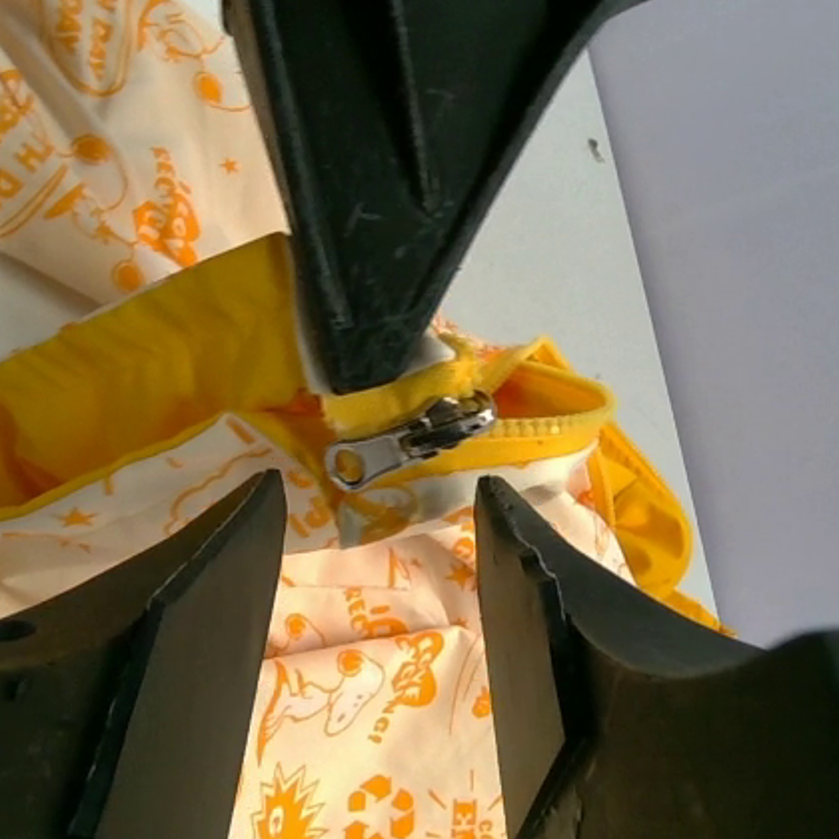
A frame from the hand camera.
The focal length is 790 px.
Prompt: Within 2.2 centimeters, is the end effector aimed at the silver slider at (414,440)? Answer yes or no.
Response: Yes

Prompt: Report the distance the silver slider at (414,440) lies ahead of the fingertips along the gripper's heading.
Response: ~0.008 meters

